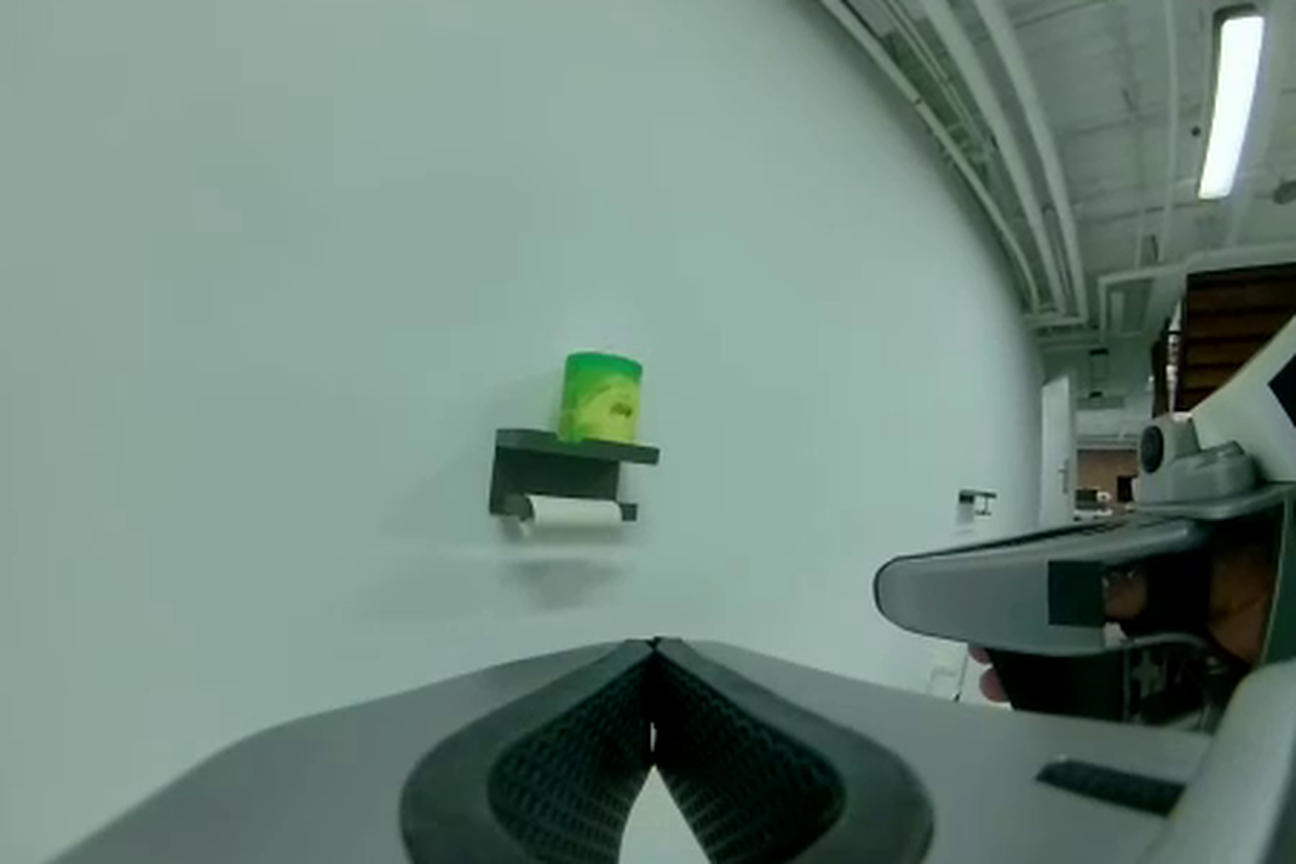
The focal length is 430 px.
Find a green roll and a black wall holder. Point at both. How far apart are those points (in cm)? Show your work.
Green roll: at (603, 384), depth ≈ 46.9 cm
Black wall holder: at (551, 470), depth ≈ 52.0 cm
Gap across the image ≈ 12.4 cm
Depth gap = 52.0 - 46.9 = 5.1 cm
Distance = √(gap across the image² + depth gap²) = √(12.4² + 5.1²) = 13.4 cm
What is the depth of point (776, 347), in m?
0.79
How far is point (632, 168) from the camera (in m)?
0.60
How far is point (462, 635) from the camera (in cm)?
44.3
